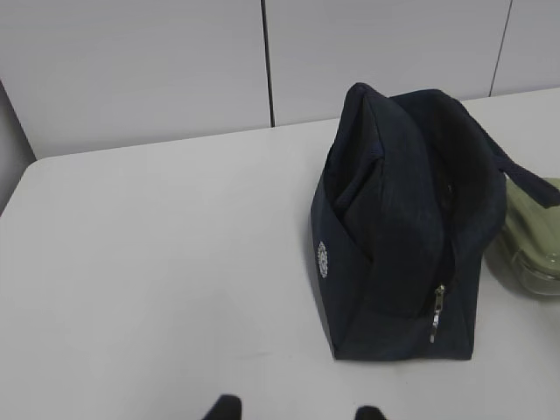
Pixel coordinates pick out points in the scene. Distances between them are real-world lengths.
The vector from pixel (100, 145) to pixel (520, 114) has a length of 0.68 meters.
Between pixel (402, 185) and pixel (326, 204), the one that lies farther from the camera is pixel (326, 204).
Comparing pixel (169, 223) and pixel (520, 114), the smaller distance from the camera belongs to pixel (169, 223).
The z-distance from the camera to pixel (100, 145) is 0.69 meters.
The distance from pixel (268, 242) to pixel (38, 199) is 0.33 meters.
